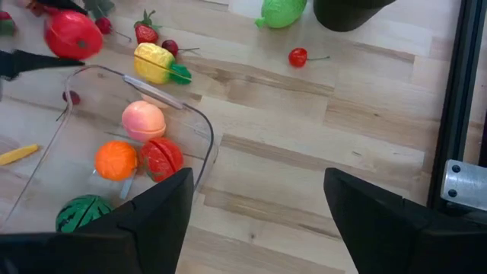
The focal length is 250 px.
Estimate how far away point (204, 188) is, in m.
0.335
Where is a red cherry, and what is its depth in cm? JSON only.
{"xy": [298, 54], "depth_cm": 33.4}
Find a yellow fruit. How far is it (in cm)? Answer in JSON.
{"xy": [19, 153], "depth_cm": 34.8}
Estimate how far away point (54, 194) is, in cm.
34.3
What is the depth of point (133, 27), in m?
0.373
